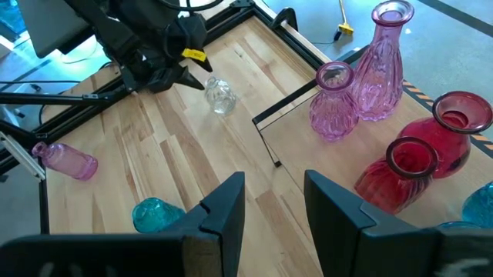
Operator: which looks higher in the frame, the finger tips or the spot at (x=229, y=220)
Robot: the finger tips
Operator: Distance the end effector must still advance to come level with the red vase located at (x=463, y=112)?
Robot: 0.117 m
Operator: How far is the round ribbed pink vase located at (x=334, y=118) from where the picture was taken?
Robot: 0.299 m
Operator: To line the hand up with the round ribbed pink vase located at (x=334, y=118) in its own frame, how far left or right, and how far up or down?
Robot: right: 0.088 m, down: 0.027 m
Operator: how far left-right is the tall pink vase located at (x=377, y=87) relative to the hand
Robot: right: 0.138 m
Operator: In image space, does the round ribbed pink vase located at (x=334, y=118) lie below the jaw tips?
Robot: no
